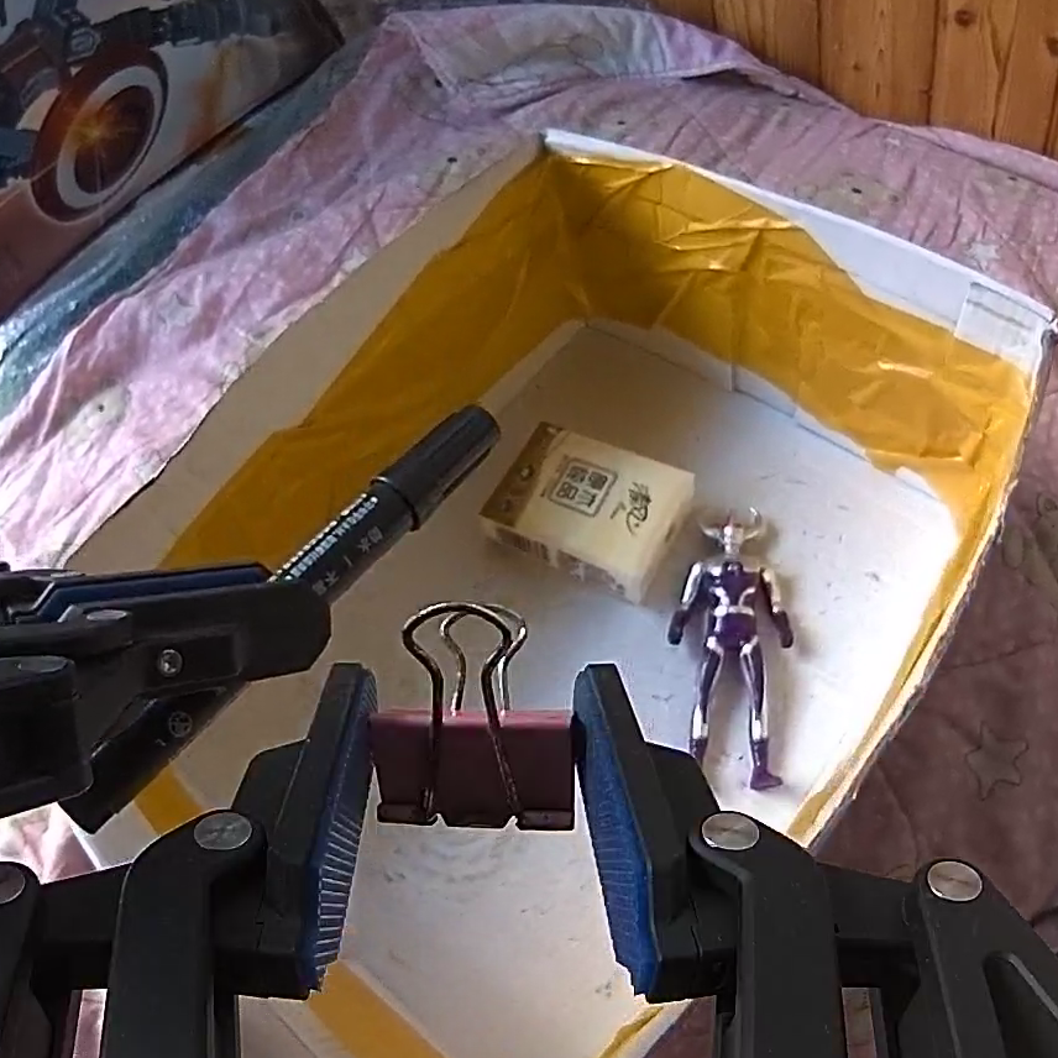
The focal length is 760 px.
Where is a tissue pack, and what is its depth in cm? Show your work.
Position in the image: (588, 524)
Endpoints: (509, 467), (670, 540)
Span in pixels = sqrt((670 - 509)**2 + (540 - 467)**2) = 177 px
Physical span ~ 7.5 cm
Depth = focal length * physical span / span in pixels = 760 * 7.5 / 177 = 32.2 cm
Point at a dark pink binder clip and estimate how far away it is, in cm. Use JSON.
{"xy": [477, 765], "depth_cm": 11.2}
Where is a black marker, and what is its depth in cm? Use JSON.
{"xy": [403, 499], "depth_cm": 17.4}
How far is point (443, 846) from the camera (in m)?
0.265
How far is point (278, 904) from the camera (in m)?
0.071
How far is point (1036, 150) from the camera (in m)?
0.381
